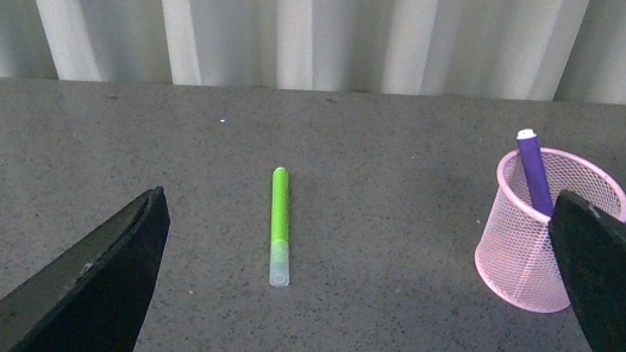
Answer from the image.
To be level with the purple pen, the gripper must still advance 218 mm.
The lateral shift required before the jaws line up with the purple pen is 166 mm right.
